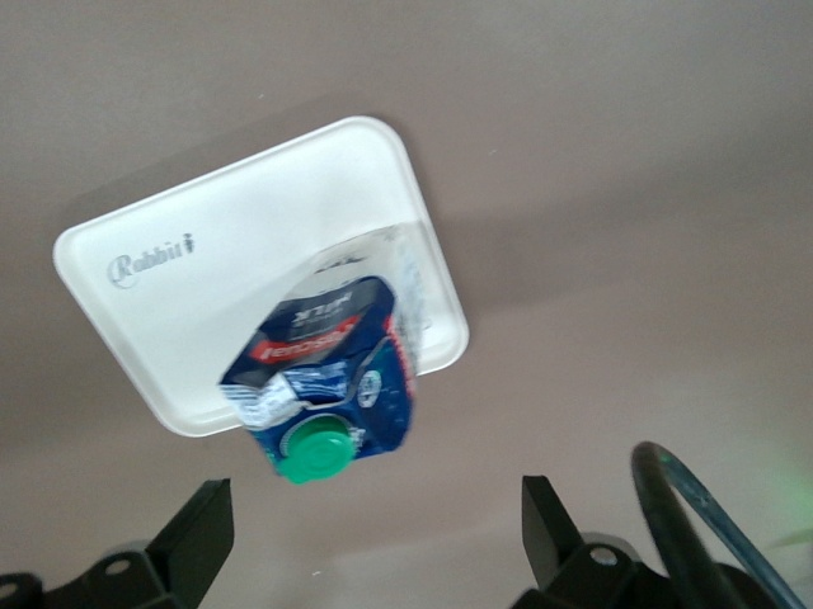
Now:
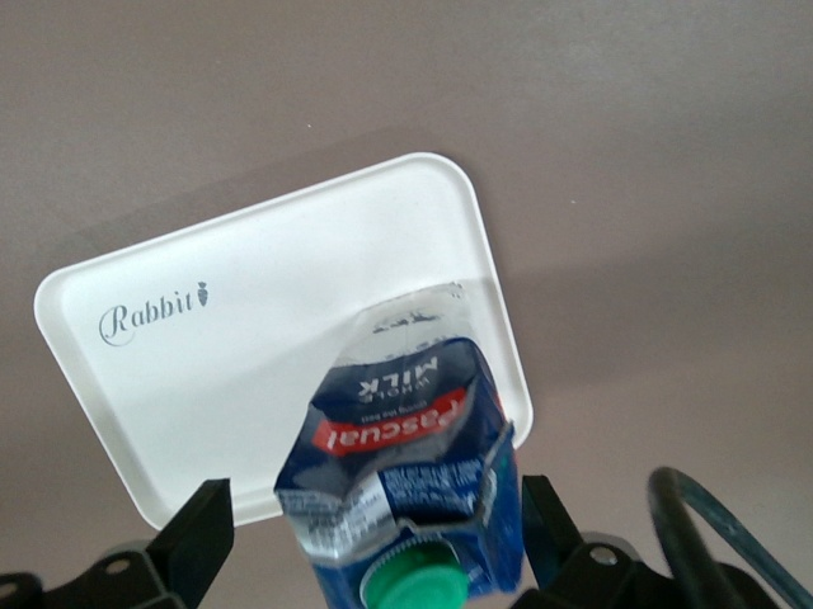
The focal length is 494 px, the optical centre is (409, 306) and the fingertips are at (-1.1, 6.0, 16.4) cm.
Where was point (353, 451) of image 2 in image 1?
[280, 360]
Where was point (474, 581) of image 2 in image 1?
[359, 442]
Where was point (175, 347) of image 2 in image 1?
[172, 287]
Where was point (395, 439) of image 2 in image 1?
[308, 351]
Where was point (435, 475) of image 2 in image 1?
[318, 372]
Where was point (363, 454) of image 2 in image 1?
[284, 362]
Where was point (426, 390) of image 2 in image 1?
[338, 316]
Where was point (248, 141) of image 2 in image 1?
[212, 112]
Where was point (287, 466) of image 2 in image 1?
[230, 370]
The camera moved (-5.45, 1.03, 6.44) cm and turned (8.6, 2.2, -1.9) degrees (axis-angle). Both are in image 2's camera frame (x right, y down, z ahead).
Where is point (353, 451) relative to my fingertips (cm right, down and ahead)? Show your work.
In image 1: (280, 360)
Lens distortion: small
Corrected for the turn = (280, 360) rotated by (-8.6, -2.2, 1.9) degrees = (253, 433)
Disparity in x = 253 - 353 = -100 px
Pixels from centre = 253 - 409 = -156 px
Depth = (focal length * move right - pixels from centre * move ahead) / disparity = (494 * (-5.45) - (-156) * 6.44) / (-100) = (-2692.3 - (-1004.64)) / (-100) = -1687.66 / (-100) = 16.9 cm
Right of the camera = (x - centre x) * depth / focal length = (353 - 409) * 16.9 / 494 = -1.9 cm
Down from the camera = (y - centre y) * depth / focal length = (451 - 306) * 16.9 / 494 = 5.0 cm
Offset = (right, down, depth) - fingertips = (-1.9, 5.0, 16.9) - (-1.1, 6.0, 16.4) = (-0.8, -1.0, 0.5) cm
Would closing now pinch that exact spot? maybe
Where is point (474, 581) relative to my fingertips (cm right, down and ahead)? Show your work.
In image 1: (359, 442)
Lens distortion: small
Corrected for the turn = (359, 442) rotated by (-8.6, -2.2, 1.9) degrees = (330, 525)
Disparity in x = 330 - 474 = -144 px
Pixels from centre = 330 - 409 = -79 px
Depth = (focal length * move right - pixels from centre * move ahead) / disparity = (494 * (-5.45) - (-79) * 6.44) / (-144) = (-2692.3 - (-508.76)) / (-144) = -2183.54 / (-144) = 15.2 cm
Right of the camera = (x - centre x) * depth / focal length = (474 - 409) * 15.2 / 494 = 2.0 cm
Down from the camera = (y - centre y) * depth / focal length = (581 - 306) * 15.2 / 494 = 8.5 cm
Offset = (right, down, depth) - fingertips = (2.0, 8.5, 15.2) - (-1.1, 6.0, 16.4) = (3.1, 2.5, -1.2) cm
Would closing now pinch that exact spot? no
